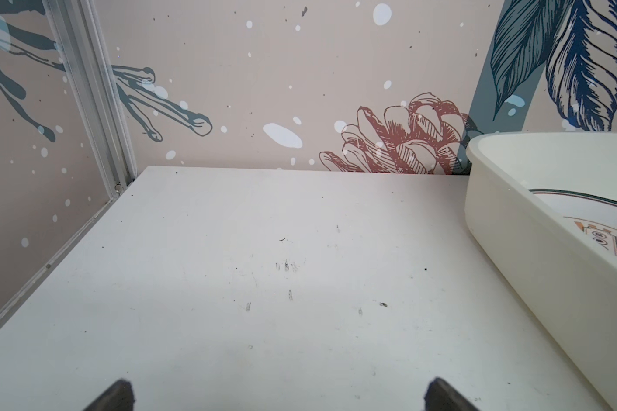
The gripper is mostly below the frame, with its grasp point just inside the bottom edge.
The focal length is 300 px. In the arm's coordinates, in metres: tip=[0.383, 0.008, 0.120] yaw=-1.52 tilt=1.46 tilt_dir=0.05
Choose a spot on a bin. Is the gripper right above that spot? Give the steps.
Bin: pixel (540, 286)
Going straight down, the gripper lands: below the image
Gap right in the image ≈ 0.210 m
Gap up in the image ≈ 0.114 m
Image right, in the arm's axes = (cos(yaw), sin(yaw)) = (cos(-1.52), sin(-1.52)) = (0.051, -0.999)
Image up, in the arm's axes = (-sin(yaw), cos(yaw)) = (0.999, 0.051)
Move = gap right × image right + gap up × image up = 0.210 × (0.051, -0.999) + 0.114 × (0.999, 0.051) = (0.125, -0.204) m
Goal = tip + move = (0.383, 0.008) + (0.125, -0.204) = (0.508, -0.196) m
Distance to move = √(0.125² + (-0.204)²) = 0.239 m
Lined up (within 0.02 m)? 0.239 ≥ 0.02, so no
